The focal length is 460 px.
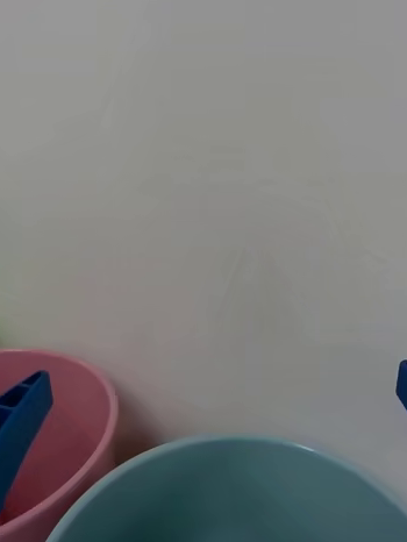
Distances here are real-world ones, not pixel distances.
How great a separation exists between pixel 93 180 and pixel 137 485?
0.176m

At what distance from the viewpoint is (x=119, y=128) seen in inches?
10.42

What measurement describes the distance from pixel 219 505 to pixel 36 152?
0.245 meters

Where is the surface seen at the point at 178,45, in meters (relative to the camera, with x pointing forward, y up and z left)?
(0.229, 0.116, 0.013)

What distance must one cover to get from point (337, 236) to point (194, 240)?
0.268 ft

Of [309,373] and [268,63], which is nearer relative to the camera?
[268,63]

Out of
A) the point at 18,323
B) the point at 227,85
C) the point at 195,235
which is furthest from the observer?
the point at 18,323

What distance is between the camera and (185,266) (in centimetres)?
26.9

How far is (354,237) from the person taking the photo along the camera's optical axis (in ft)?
0.692

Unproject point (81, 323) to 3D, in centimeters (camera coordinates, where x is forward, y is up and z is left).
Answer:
(33.5, -3.8, 8.7)

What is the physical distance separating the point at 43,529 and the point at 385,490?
0.515 ft

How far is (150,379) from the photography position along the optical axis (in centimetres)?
31.3

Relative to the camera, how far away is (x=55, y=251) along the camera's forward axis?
1.074ft

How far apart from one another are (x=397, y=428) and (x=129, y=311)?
6.79 inches

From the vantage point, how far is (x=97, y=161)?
0.281 m

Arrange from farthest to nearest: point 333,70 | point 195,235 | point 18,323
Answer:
point 18,323 → point 195,235 → point 333,70

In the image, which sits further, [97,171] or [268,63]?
[97,171]

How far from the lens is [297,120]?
209mm

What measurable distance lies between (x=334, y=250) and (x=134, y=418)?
19.8 centimetres

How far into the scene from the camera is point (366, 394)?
0.759 feet

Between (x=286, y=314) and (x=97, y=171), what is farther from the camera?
(x=97, y=171)

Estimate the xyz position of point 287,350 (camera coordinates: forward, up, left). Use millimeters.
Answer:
(248, -43, -46)

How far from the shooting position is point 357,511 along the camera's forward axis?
0.724 ft
